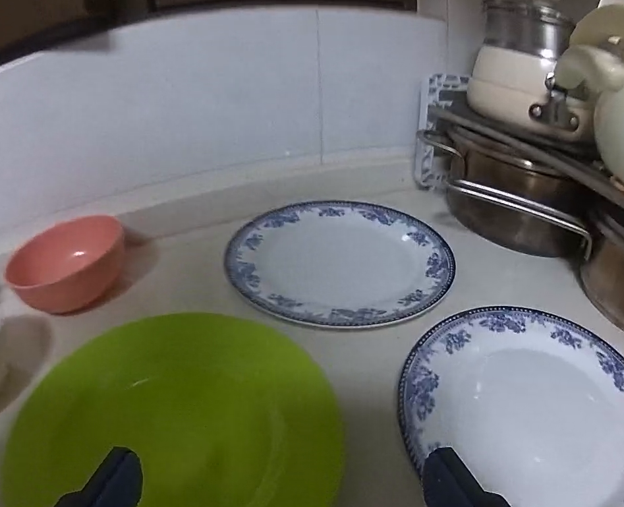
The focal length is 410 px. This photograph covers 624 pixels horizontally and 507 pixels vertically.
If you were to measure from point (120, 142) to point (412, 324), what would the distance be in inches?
12.74

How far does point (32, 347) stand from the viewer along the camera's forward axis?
10.97 inches

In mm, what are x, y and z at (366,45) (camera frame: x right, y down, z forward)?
(64, -240, 421)

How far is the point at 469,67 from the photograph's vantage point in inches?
18.81

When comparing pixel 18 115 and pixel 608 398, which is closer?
pixel 608 398

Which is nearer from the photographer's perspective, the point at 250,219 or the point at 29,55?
the point at 29,55

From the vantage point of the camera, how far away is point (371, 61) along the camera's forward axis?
1.418 ft

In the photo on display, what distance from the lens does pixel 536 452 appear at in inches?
7.81

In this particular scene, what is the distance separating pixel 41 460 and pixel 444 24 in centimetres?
58.6

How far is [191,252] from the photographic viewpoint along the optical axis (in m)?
0.393

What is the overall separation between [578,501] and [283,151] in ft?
1.383

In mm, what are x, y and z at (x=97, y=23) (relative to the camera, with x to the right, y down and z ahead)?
(-197, -238, 312)

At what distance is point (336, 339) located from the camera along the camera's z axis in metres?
0.286

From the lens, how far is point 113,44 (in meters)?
0.320

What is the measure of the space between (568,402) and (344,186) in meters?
0.340

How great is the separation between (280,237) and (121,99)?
0.214 metres

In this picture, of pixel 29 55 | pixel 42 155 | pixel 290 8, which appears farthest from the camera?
pixel 290 8

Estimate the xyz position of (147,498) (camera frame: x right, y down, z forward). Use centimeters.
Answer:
(-8.7, 12.7, 17.4)

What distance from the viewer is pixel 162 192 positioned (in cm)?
40.8

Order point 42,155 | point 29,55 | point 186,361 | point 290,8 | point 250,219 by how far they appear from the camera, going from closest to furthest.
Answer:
1. point 186,361
2. point 29,55
3. point 42,155
4. point 290,8
5. point 250,219

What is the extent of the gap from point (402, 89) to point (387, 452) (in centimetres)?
41.1

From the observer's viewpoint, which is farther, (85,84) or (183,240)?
(183,240)

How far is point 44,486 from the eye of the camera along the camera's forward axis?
0.163 meters
